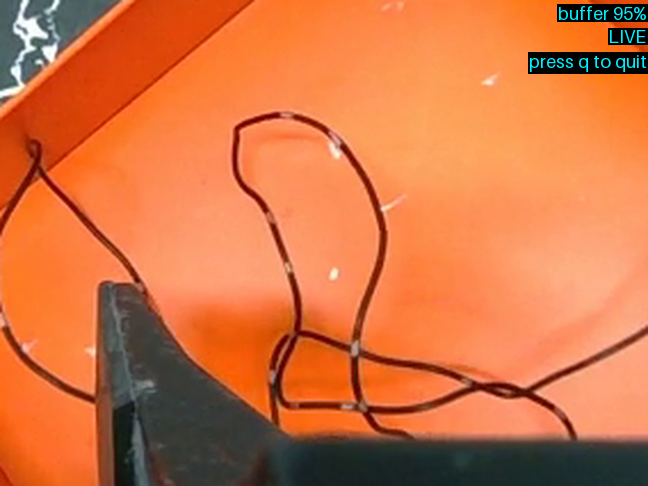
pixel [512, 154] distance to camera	9.7 in.
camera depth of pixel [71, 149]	9.7 in.
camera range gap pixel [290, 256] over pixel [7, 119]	1.9 in.
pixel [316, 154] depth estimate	9.8 in.
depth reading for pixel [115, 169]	9.8 in.
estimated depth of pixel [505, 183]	9.7 in.
